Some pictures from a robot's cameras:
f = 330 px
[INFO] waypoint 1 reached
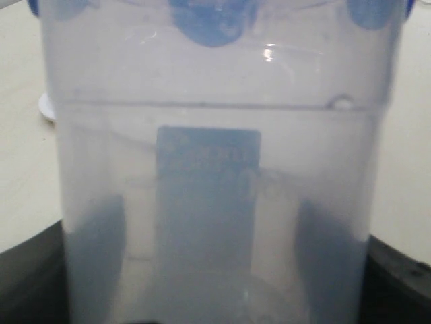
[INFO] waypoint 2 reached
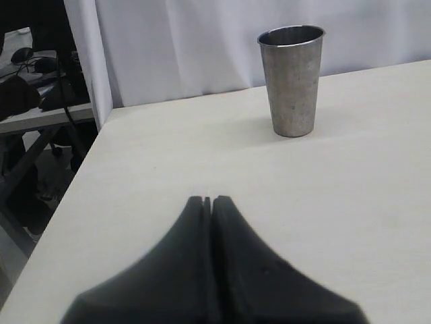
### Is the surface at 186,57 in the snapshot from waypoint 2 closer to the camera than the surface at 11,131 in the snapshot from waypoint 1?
Nope

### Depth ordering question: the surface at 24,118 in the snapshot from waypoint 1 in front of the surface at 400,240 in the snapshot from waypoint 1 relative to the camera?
Nope

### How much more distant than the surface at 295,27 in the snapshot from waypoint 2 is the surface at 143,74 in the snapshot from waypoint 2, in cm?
17.0 cm

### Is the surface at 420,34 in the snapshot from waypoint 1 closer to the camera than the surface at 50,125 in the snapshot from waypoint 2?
Yep

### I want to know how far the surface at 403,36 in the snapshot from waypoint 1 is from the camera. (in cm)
41.1 cm

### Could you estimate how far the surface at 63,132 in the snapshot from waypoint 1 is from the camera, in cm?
25.8 cm

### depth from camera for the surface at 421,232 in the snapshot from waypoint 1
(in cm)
19.8 cm

